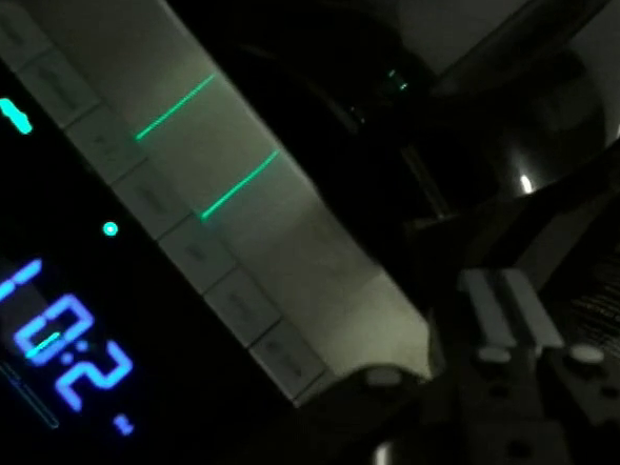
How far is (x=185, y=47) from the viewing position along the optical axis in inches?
7.90

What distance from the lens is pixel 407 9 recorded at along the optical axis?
27.0 cm

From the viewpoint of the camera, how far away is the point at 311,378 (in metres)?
0.18

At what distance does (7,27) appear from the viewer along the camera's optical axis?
0.18 metres

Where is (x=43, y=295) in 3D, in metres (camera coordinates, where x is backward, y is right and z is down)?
(-0.169, -0.057, 0.014)

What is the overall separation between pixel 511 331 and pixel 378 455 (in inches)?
1.63

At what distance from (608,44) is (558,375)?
0.12m

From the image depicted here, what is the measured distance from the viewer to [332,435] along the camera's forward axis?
0.11m

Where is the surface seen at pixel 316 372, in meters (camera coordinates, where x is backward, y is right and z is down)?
(-0.186, 0.002, 0.034)

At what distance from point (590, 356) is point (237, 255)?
89mm

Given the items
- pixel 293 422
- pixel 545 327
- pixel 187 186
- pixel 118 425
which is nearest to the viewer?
pixel 293 422

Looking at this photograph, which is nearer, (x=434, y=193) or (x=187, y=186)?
(x=187, y=186)

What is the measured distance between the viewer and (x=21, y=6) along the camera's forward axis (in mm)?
184

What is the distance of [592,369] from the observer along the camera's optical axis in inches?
4.88

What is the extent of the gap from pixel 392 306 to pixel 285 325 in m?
0.03

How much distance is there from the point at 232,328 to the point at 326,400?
0.225 feet

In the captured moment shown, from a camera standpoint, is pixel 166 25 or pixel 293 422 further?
pixel 166 25

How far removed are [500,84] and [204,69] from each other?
0.255ft

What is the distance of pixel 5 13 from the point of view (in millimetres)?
182

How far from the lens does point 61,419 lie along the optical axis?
0.540 ft

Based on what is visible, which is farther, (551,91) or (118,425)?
(551,91)

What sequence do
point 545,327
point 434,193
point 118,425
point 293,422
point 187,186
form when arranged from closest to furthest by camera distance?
point 293,422, point 545,327, point 118,425, point 187,186, point 434,193

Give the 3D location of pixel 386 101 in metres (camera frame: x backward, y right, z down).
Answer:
(-0.256, 0.026, -0.044)
